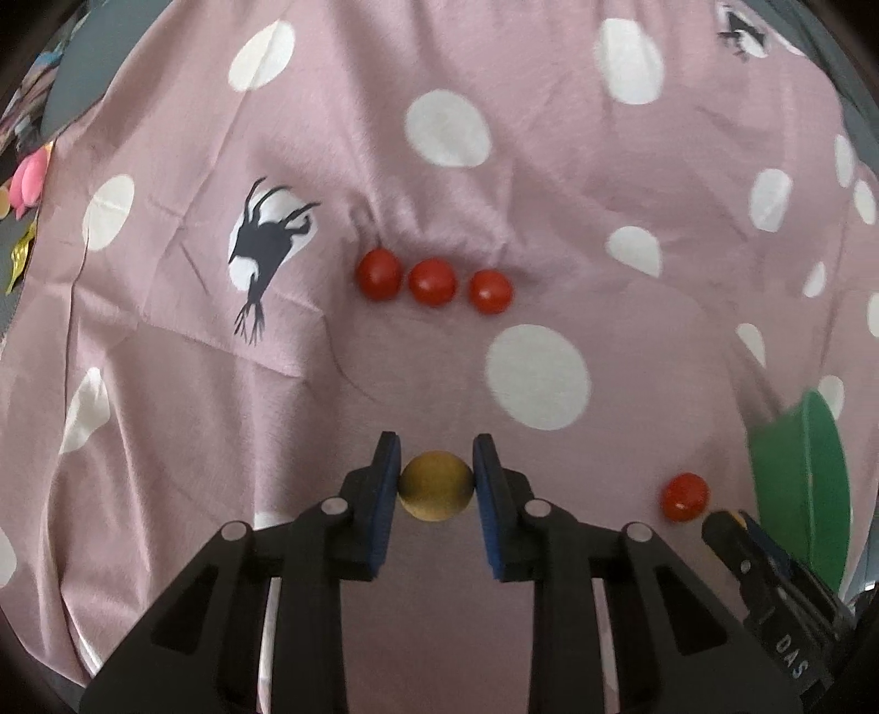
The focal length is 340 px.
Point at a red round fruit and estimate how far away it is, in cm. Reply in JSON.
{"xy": [432, 278], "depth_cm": 18.8}
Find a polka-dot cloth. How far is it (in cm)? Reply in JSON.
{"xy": [660, 174], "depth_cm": 20.4}
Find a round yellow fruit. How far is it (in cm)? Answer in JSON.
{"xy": [434, 486], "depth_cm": 10.4}
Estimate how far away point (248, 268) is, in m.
0.159
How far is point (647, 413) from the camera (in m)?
0.192
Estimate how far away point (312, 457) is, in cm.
12.8
